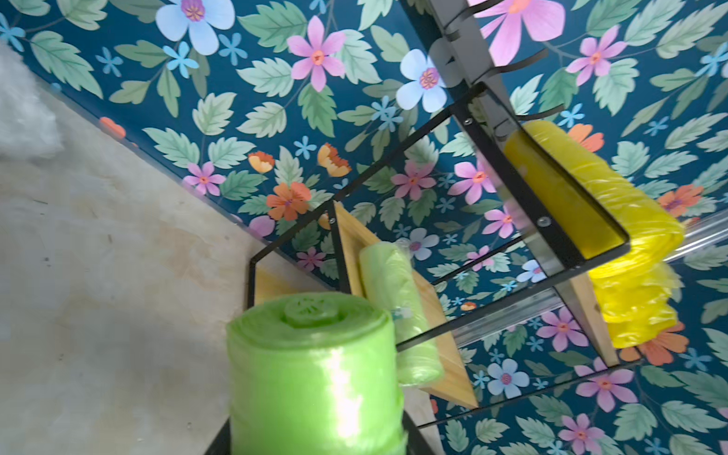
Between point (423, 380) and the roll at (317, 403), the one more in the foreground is the roll at (317, 403).
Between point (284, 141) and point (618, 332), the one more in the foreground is point (618, 332).
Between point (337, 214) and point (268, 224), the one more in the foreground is point (337, 214).
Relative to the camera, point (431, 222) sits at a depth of 61.4 cm.
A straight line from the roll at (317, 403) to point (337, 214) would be 33.2 cm long.
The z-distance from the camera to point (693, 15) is 45.0 cm.
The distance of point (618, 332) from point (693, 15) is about 37.9 cm.
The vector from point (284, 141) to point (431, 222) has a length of 30.8 cm.
